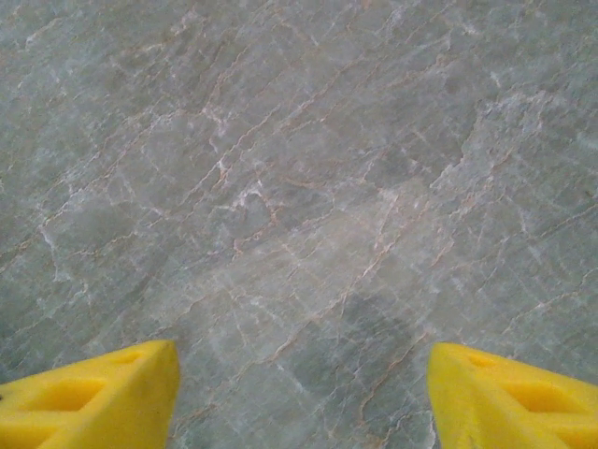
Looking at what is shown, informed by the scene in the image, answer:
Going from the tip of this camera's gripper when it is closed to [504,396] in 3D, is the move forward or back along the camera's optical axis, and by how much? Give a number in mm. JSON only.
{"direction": "back", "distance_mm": 28}

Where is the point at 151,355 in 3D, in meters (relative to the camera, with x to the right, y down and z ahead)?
(-0.033, 0.030, 0.080)

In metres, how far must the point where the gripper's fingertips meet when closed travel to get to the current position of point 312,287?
0.130

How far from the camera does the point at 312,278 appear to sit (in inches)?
8.84

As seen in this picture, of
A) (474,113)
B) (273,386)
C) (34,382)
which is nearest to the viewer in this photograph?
(34,382)

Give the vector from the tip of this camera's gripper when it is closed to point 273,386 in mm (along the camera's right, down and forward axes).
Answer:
(-18, 62, 120)

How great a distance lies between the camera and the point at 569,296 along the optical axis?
0.201 meters

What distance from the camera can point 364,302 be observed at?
0.710 ft

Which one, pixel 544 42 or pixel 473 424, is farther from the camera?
pixel 544 42

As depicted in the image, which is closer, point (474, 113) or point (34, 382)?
point (34, 382)

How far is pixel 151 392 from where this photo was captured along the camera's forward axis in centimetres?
7.9

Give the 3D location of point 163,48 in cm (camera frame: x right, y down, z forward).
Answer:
(-10.9, -13.6, 28.4)

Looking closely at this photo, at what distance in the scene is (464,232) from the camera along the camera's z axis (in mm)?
217

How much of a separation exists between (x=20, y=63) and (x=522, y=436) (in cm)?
40.2

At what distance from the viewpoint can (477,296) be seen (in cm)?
20.8

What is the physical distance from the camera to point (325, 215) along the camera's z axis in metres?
0.233

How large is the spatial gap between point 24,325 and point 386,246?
0.248 metres

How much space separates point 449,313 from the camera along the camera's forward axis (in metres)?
0.208

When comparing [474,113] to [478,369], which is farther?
[474,113]

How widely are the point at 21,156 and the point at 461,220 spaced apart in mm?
323

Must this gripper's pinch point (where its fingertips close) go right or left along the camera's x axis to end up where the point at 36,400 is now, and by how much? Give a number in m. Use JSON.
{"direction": "left", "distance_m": 0.049}

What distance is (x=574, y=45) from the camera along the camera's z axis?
0.767 feet

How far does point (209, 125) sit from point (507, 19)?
21.7 cm

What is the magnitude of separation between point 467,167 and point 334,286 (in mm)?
110

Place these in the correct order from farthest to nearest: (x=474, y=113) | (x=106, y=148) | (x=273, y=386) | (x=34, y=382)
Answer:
(x=106, y=148) → (x=474, y=113) → (x=273, y=386) → (x=34, y=382)

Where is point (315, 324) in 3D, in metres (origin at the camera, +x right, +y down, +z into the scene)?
(0.007, 0.061, 0.218)

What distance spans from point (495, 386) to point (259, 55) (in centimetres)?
26.1
